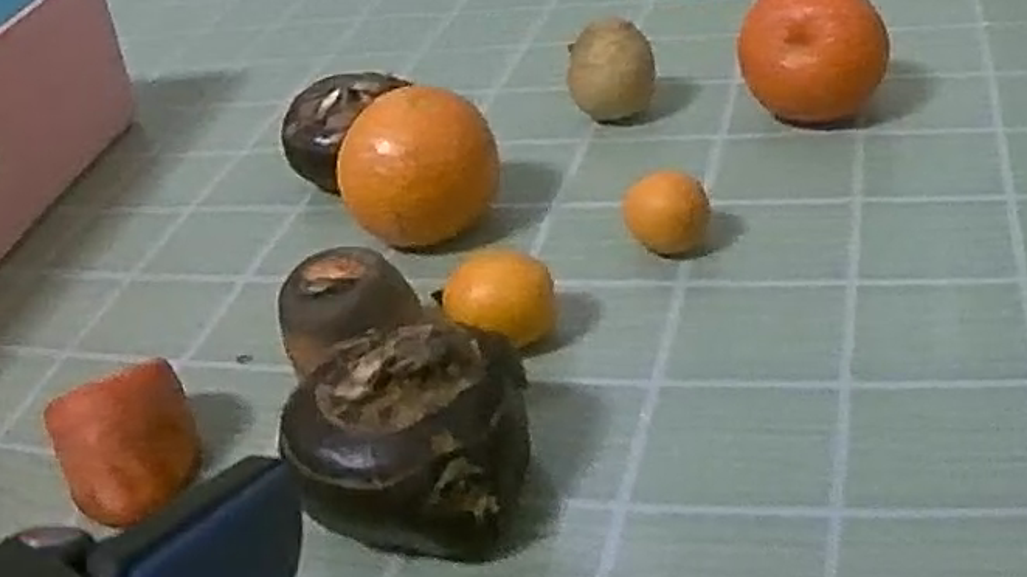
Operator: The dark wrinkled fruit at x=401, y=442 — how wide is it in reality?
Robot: 0.042 metres.
